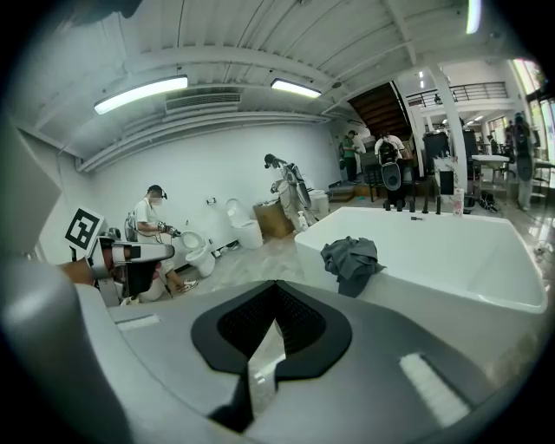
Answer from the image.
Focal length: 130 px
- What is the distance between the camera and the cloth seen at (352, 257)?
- It's 51 cm away.
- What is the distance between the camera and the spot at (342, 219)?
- It's 105 cm away.
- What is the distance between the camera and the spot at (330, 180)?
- It's 420 cm away.
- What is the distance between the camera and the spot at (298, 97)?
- It's 245 cm away.
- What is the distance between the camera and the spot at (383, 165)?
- It's 182 cm away.
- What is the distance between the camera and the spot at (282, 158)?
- It's 317 cm away.
